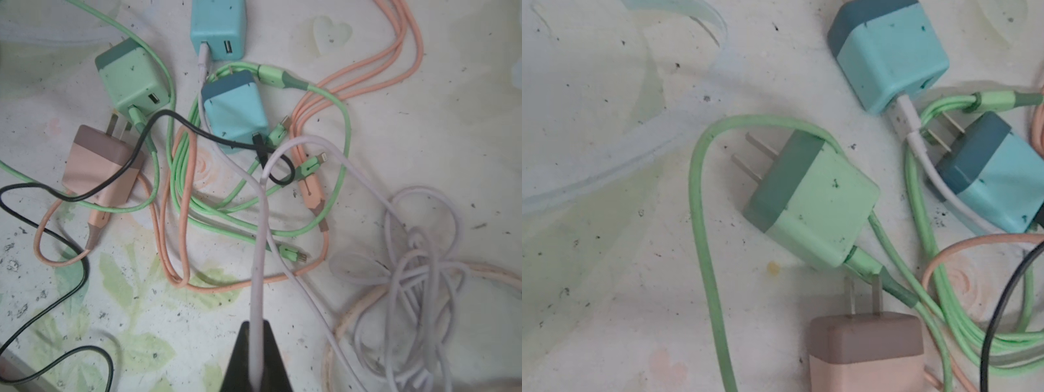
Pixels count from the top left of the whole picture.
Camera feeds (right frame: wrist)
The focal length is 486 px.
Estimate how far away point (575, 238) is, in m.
0.197
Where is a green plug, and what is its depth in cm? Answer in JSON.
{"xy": [811, 194], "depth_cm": 19.6}
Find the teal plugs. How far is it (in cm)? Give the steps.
Location: (887, 43)
Edges: (838, 60), (925, 13)
Apparent span = sqrt((925 - 838)^2 + (60 - 13)^2) = 99 px
Actual span: about 4.5 cm
Distance = focal length * actual span / apparent span = 486 * 4.5 / 99 = 22.1 cm
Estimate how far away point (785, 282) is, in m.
0.214
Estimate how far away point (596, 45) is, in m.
0.216
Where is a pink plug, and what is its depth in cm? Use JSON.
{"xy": [863, 388], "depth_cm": 18.1}
